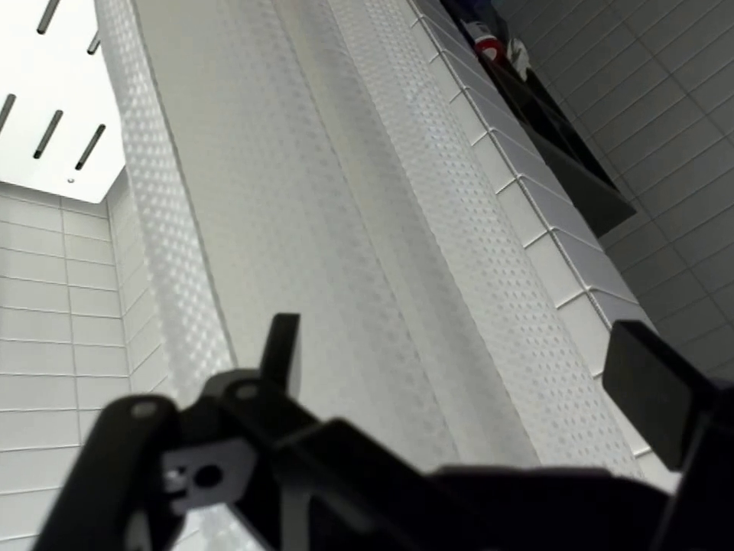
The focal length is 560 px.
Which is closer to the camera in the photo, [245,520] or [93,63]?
[245,520]

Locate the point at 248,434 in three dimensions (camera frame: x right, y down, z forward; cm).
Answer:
(-2.1, 2.9, 10.1)

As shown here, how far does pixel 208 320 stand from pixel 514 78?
1313 mm

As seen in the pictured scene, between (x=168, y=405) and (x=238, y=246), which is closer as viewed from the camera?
(x=168, y=405)

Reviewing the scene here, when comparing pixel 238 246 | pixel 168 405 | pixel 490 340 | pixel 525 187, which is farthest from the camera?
pixel 525 187

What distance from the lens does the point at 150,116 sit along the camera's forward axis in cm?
27.8

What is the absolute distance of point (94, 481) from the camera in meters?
0.085

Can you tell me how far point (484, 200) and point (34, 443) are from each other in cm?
103.1

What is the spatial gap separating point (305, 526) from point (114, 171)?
149.1 cm

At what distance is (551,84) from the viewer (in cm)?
167.4

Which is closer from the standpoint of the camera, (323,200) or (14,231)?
(323,200)

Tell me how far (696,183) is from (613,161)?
213 millimetres

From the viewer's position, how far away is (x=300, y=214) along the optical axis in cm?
25.5

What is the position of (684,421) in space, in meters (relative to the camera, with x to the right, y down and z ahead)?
(0.071, 0.033, 0.127)

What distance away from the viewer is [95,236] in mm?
1455

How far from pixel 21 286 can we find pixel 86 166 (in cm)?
33.1

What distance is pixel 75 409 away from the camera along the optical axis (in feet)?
3.785

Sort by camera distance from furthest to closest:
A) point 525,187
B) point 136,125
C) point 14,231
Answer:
point 14,231
point 525,187
point 136,125

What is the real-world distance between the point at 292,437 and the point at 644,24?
1752 millimetres

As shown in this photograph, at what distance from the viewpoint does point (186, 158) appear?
0.256 meters

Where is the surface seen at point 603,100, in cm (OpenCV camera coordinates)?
(65.1, -48.2, 156.3)

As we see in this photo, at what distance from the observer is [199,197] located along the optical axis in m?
0.246

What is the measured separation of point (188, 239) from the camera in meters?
0.239
